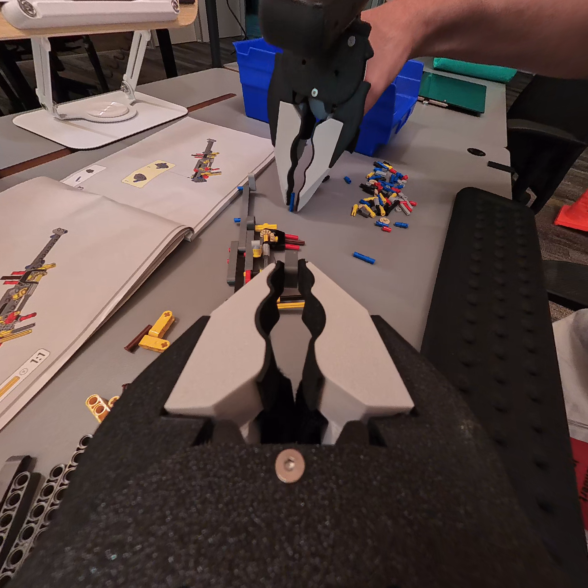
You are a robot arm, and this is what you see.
**Question:** For the log: distance between the surface at (311,49) and the surface at (508,331)?
A: 149 millimetres B: 420 millimetres C: 250 millimetres
**Answer:** C

**Question:** Tell me by how much the surface at (199,28) is farther from the camera than the surface at (370,61).
A: 3466 millimetres B: 2221 millimetres
**Answer:** A

**Question:** Could you figure out which of the surface at (311,49) and the surface at (178,382) is farther away?
A: the surface at (178,382) B: the surface at (311,49)
**Answer:** B

**Question:** What's the camera depth reading for the surface at (508,331)?
A: 66 millimetres B: 360 millimetres C: 116 millimetres D: 205 millimetres
**Answer:** D

**Question:** Is the surface at (82,58) farther from the camera than the surface at (393,426)?
A: No B: Yes
**Answer:** B

**Question:** How distant is the surface at (393,426) from the surface at (370,61)?
A: 307 millimetres B: 432 millimetres C: 607 millimetres
**Answer:** A

**Question:** Distance of the surface at (82,58) relative to the surface at (199,28)?
A: 1499 millimetres B: 2248 millimetres C: 3372 millimetres
**Answer:** B

